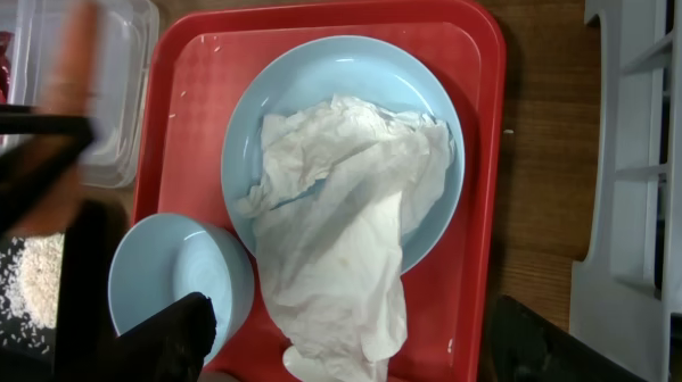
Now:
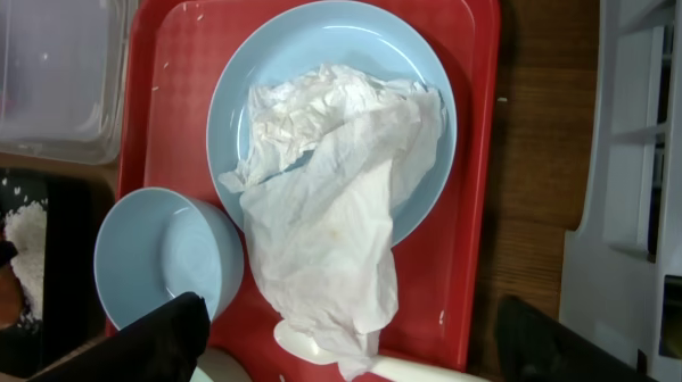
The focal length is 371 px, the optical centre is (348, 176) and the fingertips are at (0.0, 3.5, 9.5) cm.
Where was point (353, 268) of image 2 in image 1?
[363, 296]
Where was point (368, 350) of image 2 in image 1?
[377, 378]
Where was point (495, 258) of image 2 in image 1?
[503, 287]
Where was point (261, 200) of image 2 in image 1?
[273, 226]
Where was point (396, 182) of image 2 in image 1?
[406, 212]
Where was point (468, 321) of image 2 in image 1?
[477, 350]
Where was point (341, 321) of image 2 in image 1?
[350, 348]
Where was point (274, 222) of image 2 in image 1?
[286, 248]
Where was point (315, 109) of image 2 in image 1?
[327, 139]
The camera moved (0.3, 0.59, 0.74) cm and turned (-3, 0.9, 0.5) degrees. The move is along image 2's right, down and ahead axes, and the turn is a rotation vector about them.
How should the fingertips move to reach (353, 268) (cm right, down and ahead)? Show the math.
In image 1: (363, 296)
Lens distortion: small
Corrected for the turn = (363, 296) rotated by (3, -0.9, -0.5) degrees = (358, 275)
Disparity in y = 275 - 268 = 7 px, too small to triangulate
Depth ~ 22.4 cm
Right of the camera = (x - centre x) * depth / focal length = (353 - 348) * 22.4 / 371 = 0.3 cm
Down from the camera = (y - centre y) * depth / focal length = (268 - 176) * 22.4 / 371 = 5.6 cm
From the fingertips = (right, down, depth) - fingertips = (0.3, 5.6, 22.4) - (0.0, 3.5, 9.5) = (0.3, 2.1, 12.9) cm
Would the fingertips close on that exact spot? no
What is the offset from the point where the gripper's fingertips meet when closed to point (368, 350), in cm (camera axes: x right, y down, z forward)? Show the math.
In image 1: (377, 378)
Lens distortion: small
Corrected for the turn = (377, 378) rotated by (3, -0.9, -0.5) degrees = (372, 353)
Disparity in x = 372 - 368 = 4 px, too small to triangulate
Depth ~ 23.5 cm
Right of the camera = (x - centre x) * depth / focal length = (368 - 348) * 23.5 / 371 = 1.3 cm
Down from the camera = (y - centre y) * depth / focal length = (350 - 176) * 23.5 / 371 = 11.0 cm
From the fingertips = (right, down, depth) - fingertips = (1.3, 11.0, 23.5) - (0.0, 3.5, 9.5) = (1.3, 7.5, 14.0) cm
Would the fingertips close on that exact spot? no
